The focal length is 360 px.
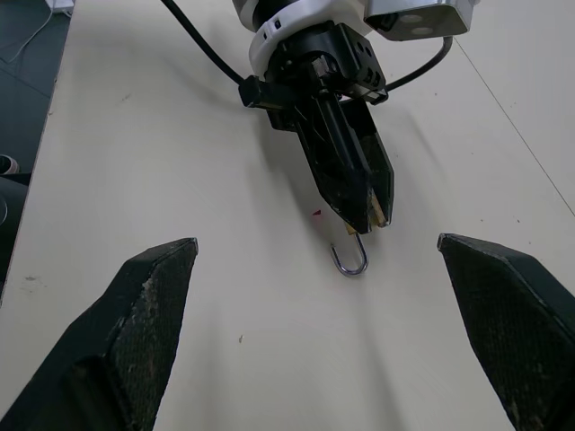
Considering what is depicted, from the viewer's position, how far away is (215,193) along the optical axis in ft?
0.715

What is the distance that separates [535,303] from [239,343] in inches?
5.57

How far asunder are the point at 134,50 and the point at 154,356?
0.260 m

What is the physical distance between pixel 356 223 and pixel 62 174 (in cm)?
17.1

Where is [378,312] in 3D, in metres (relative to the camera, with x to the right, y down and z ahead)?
(0.054, 0.054, 0.199)

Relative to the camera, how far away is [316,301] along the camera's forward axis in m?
0.196

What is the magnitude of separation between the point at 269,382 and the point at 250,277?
0.177ft

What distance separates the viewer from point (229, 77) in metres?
0.265

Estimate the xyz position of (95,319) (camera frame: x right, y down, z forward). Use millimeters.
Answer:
(-33, 19, 63)

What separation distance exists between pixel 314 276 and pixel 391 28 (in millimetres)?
134

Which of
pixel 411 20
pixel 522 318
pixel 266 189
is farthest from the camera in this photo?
pixel 266 189

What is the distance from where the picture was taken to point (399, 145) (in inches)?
10.49

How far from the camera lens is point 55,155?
0.212m

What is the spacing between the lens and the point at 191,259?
10.2 cm

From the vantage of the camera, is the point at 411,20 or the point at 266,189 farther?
the point at 266,189

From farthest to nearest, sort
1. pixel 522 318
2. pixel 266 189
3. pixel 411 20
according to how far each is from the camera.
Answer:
pixel 266 189, pixel 411 20, pixel 522 318

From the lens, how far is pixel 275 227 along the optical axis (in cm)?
21.5

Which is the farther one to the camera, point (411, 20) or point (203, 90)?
point (203, 90)

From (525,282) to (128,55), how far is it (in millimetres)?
284

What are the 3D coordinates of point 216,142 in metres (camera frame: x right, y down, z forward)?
(-0.044, -0.049, 0.237)

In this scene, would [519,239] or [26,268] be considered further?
[519,239]

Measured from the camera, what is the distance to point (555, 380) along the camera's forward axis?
0.060 metres

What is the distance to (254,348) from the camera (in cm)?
17.9
